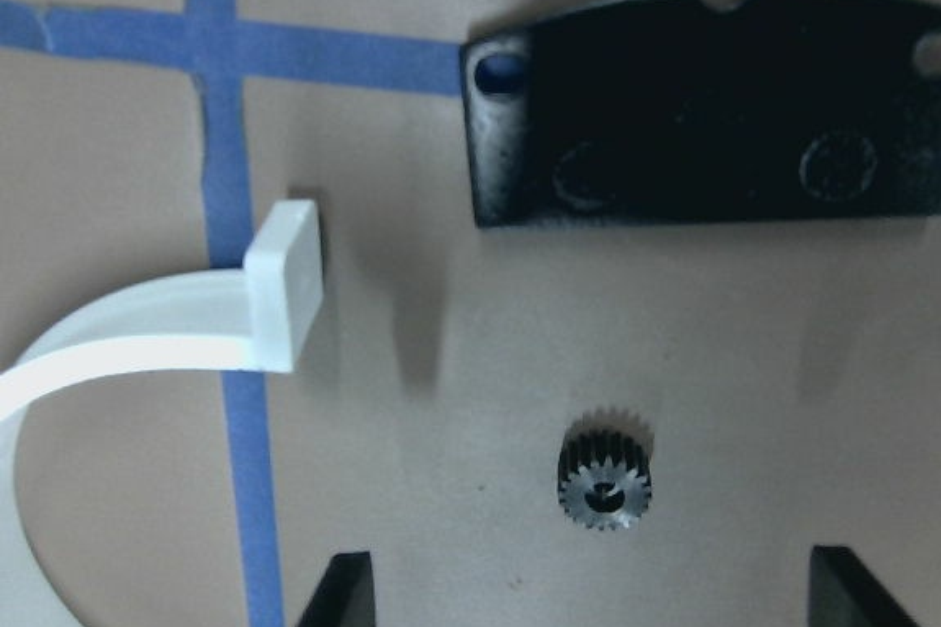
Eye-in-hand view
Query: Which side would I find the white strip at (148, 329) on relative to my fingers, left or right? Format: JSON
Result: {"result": "left"}
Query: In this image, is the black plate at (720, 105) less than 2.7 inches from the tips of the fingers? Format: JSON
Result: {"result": false}
